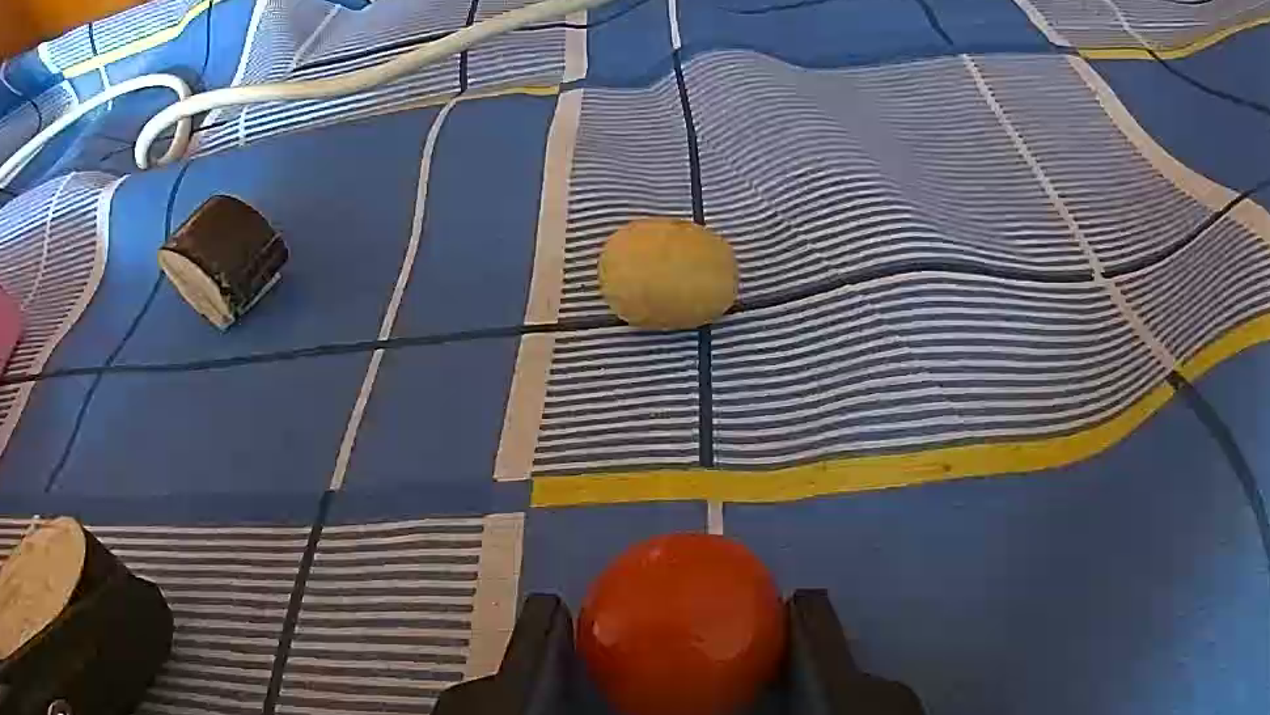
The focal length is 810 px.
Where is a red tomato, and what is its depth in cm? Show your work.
Position in the image: (682, 623)
Edge pixels: (607, 703), (758, 559)
Size in pixels = √((758 - 607)² + (703 - 559)²) = 209 px
Actual size ≈ 2.9 cm
Distance from the camera = focal length · actual size / size in pixels = 810 · 2.9 / 209 = 11.2 cm
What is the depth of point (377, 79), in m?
0.26
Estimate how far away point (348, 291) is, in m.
0.20
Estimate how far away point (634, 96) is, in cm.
23.6
